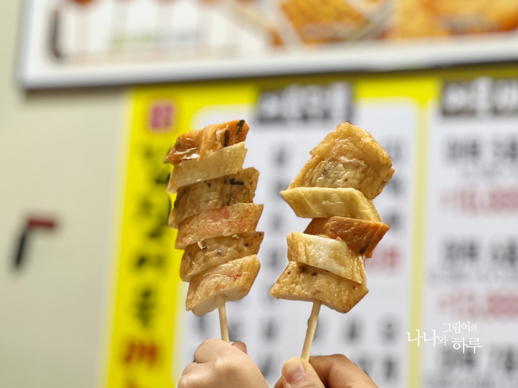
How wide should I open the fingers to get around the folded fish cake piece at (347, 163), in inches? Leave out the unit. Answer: 1.9
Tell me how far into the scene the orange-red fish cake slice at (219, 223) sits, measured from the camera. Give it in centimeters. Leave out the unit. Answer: 49.8
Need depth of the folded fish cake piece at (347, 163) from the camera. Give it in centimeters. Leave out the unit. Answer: 49.8
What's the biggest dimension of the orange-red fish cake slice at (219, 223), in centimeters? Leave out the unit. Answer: 4.8
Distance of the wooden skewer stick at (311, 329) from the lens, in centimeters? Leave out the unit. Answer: 48.3
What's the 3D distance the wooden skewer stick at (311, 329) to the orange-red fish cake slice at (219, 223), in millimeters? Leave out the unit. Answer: 75
